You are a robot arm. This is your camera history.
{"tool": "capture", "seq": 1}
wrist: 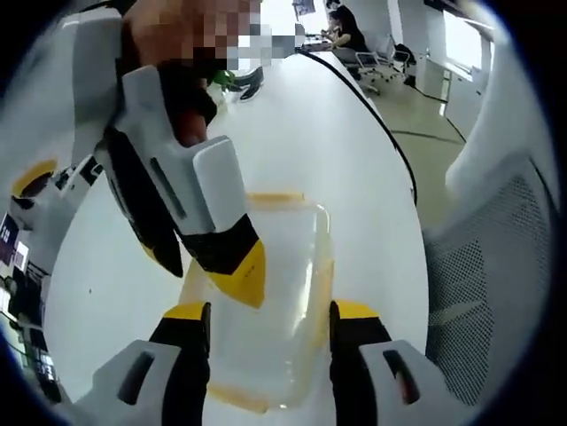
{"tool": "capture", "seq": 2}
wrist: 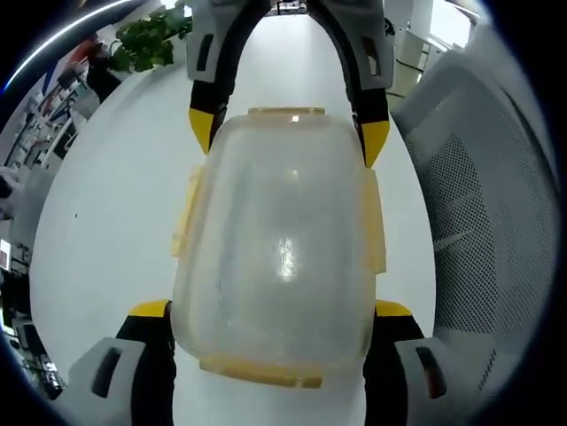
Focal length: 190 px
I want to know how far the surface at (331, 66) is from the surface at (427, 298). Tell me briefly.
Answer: Best guess: 44.3 centimeters.
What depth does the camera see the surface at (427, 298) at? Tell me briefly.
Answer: It's roughly 12.8 centimeters from the lens.
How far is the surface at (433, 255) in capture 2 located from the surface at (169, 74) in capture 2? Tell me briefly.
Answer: Around 80.8 centimeters, point to point.
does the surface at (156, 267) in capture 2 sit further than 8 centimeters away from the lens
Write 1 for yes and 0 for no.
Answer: 1
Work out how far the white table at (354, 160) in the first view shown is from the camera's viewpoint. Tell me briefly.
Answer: Estimated at 28.5 centimeters.
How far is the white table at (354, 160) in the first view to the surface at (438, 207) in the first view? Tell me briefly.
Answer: Roughly 125.8 centimeters.
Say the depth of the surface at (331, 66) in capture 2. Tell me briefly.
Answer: Depth: 30.0 centimeters.
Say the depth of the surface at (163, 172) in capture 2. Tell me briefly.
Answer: Around 22.5 centimeters.
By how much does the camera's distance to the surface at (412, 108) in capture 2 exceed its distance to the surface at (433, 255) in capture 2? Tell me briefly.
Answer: Just about 5.2 centimeters.
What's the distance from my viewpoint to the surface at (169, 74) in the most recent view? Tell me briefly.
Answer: Looks like 42.7 centimeters.
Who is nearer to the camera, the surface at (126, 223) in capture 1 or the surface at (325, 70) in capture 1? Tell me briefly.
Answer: It's the surface at (126, 223) in capture 1.
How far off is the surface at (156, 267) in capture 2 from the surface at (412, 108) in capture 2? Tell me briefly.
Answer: Looks like 40.6 centimeters.
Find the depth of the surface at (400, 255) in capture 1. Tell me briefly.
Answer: About 18.7 centimeters.
